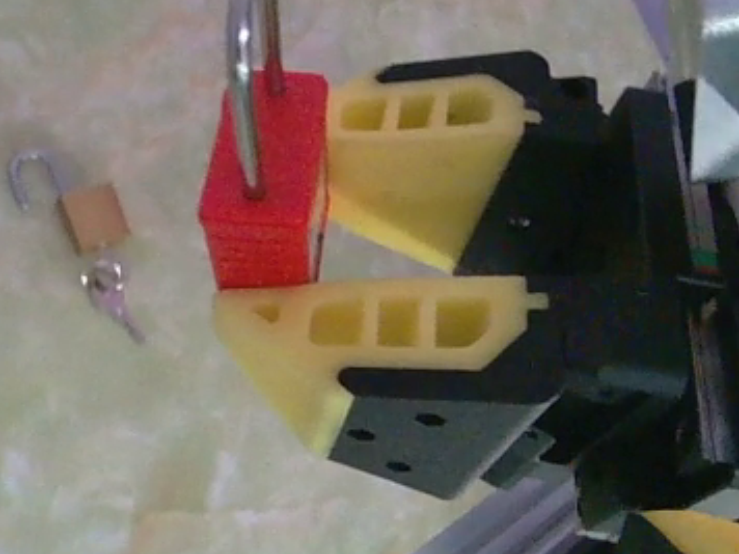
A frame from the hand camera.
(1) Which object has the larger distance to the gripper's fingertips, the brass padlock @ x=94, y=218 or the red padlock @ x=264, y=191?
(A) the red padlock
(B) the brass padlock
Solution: B
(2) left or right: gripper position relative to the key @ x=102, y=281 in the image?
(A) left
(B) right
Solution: B
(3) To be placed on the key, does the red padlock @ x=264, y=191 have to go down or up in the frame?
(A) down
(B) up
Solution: A
